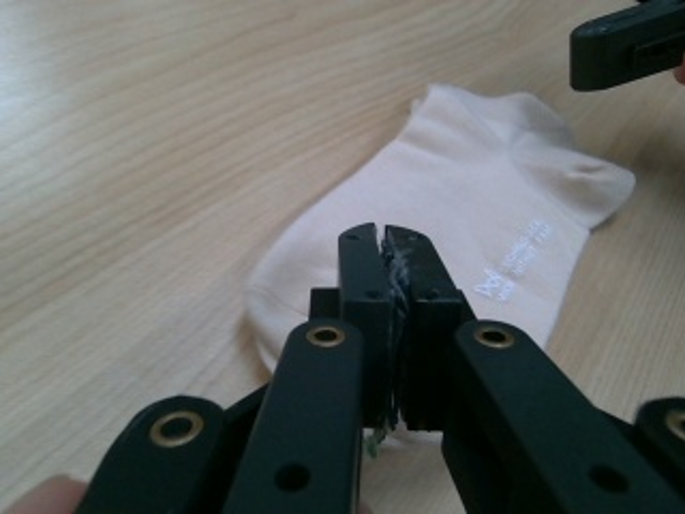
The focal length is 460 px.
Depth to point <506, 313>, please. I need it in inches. 6.1
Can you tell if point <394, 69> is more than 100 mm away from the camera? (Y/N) Y.
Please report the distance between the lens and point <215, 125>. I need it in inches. 6.9
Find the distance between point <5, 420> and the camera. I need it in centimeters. 10.1
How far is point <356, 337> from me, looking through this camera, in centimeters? 7.0
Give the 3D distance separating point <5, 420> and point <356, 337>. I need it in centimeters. 8.7
